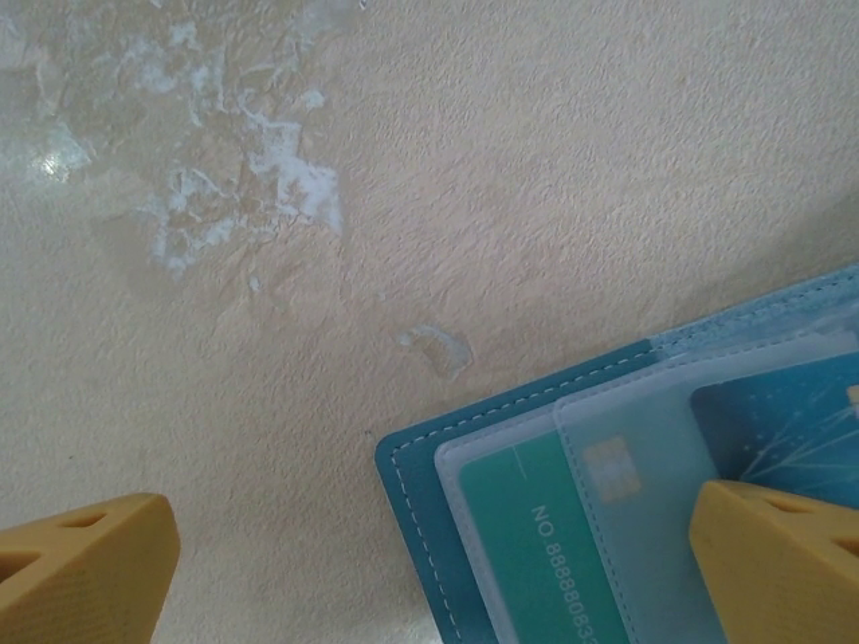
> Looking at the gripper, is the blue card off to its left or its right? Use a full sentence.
Measured against the claw, the blue card lies right.
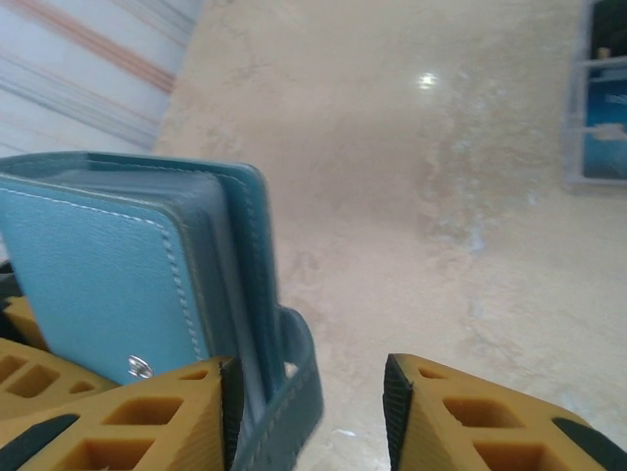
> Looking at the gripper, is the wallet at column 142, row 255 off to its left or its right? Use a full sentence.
Measured against the claw, the wallet lies left.
